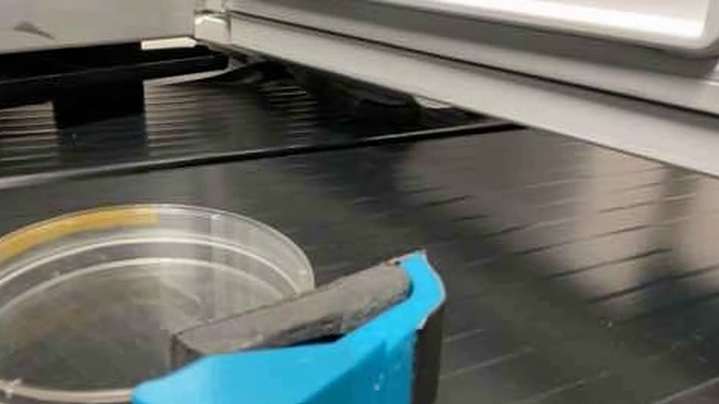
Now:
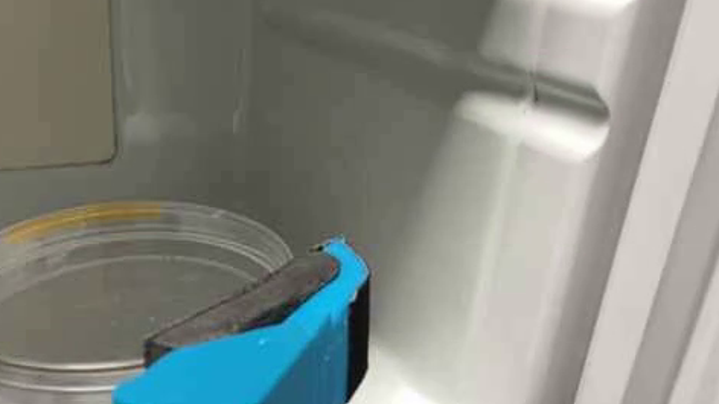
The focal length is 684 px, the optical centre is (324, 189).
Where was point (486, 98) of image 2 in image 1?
out of view
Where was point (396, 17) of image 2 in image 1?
out of view
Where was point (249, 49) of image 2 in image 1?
out of view
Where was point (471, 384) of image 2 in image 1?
out of view
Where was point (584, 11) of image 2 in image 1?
out of view
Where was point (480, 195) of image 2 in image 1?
out of view
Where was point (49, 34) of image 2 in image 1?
out of view
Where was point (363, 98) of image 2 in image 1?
out of view
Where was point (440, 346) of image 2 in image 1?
out of view
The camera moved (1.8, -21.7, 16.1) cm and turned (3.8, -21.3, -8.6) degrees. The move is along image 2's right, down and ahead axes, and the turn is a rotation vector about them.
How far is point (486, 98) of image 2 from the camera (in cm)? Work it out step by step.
Match in image 1: out of view, so can't triangulate
Depth by eye ≈ 26.8 cm
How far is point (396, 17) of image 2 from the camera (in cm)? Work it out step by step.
Match in image 1: out of view, so can't triangulate
Depth by eye ≈ 31.8 cm
